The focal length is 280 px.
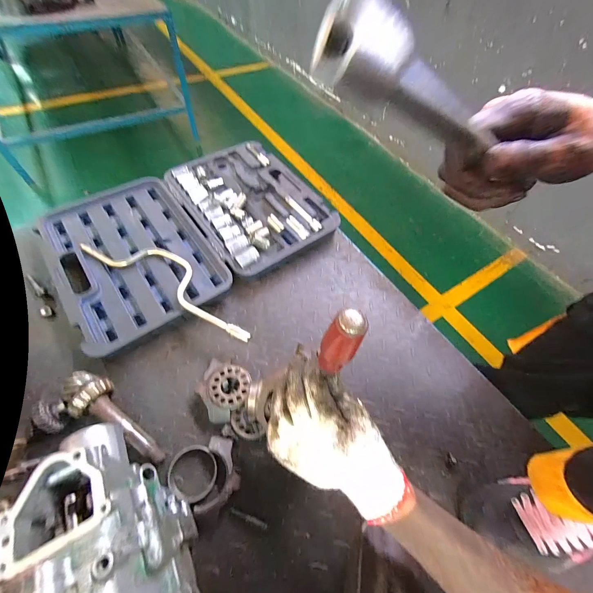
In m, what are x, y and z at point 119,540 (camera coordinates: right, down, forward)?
(-0.155, 0.214, 0.247)

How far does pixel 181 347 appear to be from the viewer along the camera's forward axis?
0.514 meters

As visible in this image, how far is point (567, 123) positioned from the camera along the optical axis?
0.175 m

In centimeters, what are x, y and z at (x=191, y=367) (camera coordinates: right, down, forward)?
(-18.4, 12.5, 49.4)

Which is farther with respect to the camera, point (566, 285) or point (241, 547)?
point (566, 285)

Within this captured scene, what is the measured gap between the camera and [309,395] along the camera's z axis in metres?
0.283

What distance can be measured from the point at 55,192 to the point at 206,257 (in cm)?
199.6

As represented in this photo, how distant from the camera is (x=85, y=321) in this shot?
49.1 cm

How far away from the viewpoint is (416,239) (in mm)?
1657

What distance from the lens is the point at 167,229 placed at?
623mm

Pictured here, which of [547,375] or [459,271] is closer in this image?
[547,375]

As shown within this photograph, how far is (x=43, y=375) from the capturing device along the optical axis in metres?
0.461

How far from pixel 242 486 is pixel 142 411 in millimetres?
202

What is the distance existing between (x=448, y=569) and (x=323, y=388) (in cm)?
18.8

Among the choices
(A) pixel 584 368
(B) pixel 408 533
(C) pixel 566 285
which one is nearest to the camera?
(B) pixel 408 533

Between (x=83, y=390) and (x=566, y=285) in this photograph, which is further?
(x=566, y=285)

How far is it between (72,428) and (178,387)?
16.5 centimetres

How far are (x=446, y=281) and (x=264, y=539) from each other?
62.91 inches

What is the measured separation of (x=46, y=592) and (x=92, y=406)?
24.7 centimetres

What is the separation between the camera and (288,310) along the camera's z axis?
0.561 meters

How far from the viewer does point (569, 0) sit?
1.106 m

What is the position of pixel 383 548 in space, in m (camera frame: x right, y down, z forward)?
(0.100, 0.292, 0.325)

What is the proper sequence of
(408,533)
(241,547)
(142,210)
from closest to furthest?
(408,533) → (241,547) → (142,210)
